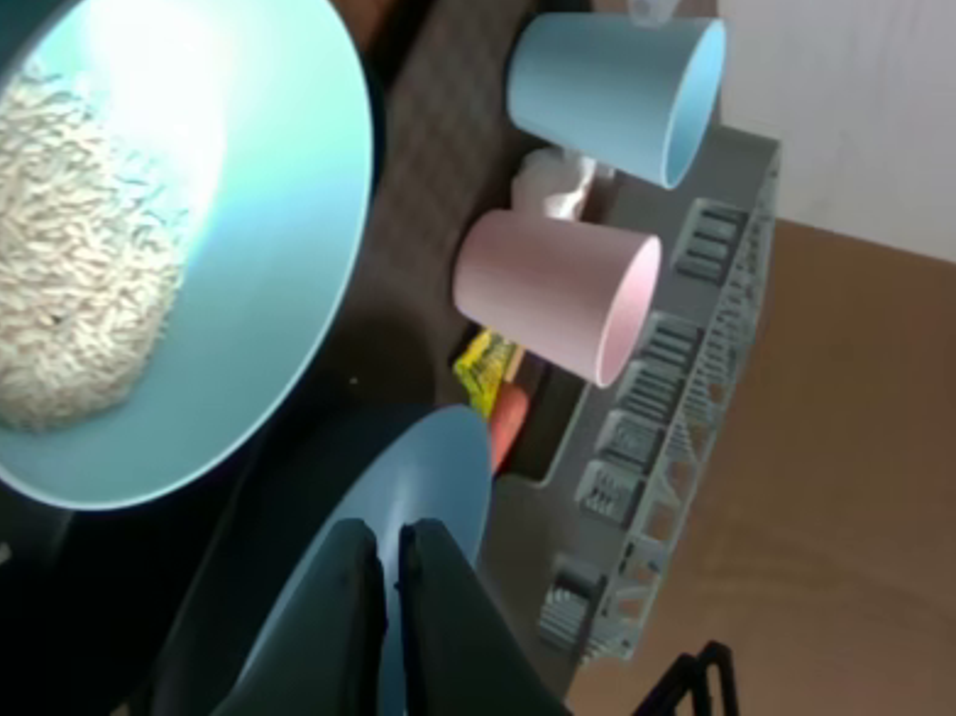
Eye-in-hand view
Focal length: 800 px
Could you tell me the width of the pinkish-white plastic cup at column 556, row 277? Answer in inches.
Somewhere near 2.4 in.

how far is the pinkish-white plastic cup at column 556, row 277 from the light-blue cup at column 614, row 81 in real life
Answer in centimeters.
Roughly 8.9 cm in a straight line.

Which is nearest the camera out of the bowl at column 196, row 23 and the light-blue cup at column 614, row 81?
The bowl, by the look of it.

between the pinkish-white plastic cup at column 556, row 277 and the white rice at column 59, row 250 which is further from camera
The pinkish-white plastic cup, I'd say.

